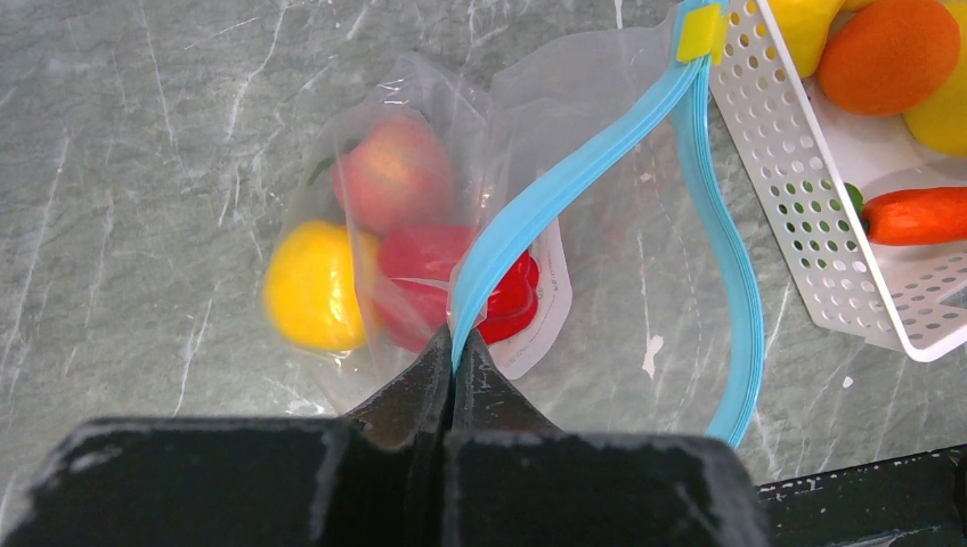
Side to side, the width of the lemon at (310, 302) is about 5 centimeters.
The longest measurement of the lemon at (310, 302) is around 7 centimeters.
The red pepper has a depth from the camera of 27 centimeters.
Along the camera's viewing axis, the white basket is 31 centimeters out.
